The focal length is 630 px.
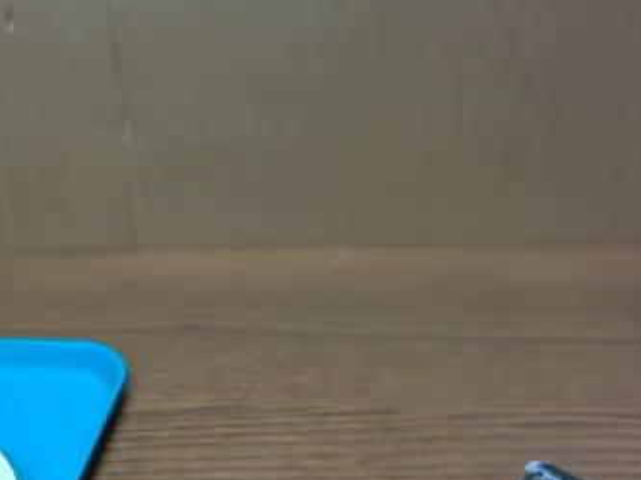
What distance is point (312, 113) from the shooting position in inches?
23.40

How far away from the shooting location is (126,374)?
0.405 meters

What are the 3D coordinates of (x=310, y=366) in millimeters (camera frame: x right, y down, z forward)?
(-8, 90, 447)

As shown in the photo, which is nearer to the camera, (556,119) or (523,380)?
(523,380)

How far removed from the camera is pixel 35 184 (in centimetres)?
61.4

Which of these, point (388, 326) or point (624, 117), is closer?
point (388, 326)

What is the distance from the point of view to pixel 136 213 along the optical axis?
62.7 cm

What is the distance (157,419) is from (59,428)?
0.205 feet

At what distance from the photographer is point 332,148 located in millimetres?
607

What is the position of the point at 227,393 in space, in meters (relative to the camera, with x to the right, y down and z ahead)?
(-0.063, 0.104, 0.415)

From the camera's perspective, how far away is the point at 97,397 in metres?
0.396

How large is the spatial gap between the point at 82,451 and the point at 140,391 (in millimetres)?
77

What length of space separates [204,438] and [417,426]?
5.09 inches

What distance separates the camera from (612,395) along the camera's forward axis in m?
0.426

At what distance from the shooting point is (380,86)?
1.926ft

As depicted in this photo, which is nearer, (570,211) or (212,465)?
(212,465)

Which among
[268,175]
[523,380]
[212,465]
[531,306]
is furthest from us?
[268,175]

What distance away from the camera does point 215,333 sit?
48.6 cm

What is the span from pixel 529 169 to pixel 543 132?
3.4cm

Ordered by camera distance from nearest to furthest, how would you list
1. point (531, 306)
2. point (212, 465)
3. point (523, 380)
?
point (212, 465) → point (523, 380) → point (531, 306)

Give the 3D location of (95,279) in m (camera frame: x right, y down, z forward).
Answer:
(-0.214, 0.038, 0.573)

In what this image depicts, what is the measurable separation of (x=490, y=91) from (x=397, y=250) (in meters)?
0.164

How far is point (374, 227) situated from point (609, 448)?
1.004ft
